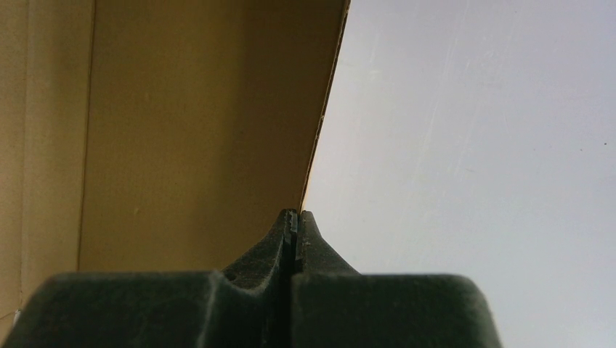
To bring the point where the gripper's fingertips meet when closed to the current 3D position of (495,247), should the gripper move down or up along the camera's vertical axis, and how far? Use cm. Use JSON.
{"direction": "down", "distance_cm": 11.6}

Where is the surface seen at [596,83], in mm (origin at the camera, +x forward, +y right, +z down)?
(483, 444, -143)

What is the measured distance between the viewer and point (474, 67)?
20.63 inches

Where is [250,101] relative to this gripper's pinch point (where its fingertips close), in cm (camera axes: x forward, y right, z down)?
(1.6, -2.6, -5.8)

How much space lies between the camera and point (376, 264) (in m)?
0.668

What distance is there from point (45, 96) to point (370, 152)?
0.523 m

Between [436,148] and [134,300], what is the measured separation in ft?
1.970

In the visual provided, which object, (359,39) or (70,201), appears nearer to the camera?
(70,201)

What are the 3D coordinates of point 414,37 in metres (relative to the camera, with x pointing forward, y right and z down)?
(0.539, 0.179, -0.238)

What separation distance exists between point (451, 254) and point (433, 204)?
108 millimetres

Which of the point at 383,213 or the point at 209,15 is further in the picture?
the point at 383,213

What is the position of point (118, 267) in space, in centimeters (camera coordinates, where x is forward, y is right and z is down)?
(18.8, -11.6, 5.6)

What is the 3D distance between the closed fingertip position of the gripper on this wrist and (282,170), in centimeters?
2.9

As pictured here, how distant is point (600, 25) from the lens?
466mm

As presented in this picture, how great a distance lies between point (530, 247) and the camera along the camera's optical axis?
1.863 feet

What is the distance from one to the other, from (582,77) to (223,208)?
59.2cm

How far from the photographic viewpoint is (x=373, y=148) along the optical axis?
608 millimetres

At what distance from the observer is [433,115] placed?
56.1 centimetres

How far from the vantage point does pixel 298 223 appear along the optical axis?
12.2 cm

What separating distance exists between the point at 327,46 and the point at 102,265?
18.2 cm

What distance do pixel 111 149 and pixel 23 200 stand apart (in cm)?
4.5

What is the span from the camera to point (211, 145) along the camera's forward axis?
171 millimetres

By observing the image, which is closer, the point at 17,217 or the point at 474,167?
the point at 17,217

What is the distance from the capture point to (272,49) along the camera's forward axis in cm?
15.9

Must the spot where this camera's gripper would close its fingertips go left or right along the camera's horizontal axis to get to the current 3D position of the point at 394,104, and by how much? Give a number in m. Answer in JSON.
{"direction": "right", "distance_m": 0.159}
